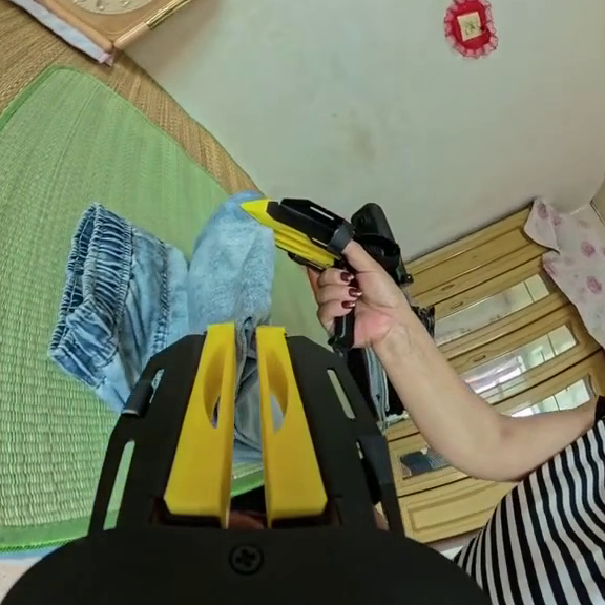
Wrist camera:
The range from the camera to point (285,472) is 6.5 cm.
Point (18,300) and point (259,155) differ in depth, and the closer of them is point (18,300).
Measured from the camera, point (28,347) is 17.6 cm away.
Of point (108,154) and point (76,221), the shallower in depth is point (76,221).
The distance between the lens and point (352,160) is 121.2 cm.
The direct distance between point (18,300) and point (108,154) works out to 32.6 cm.
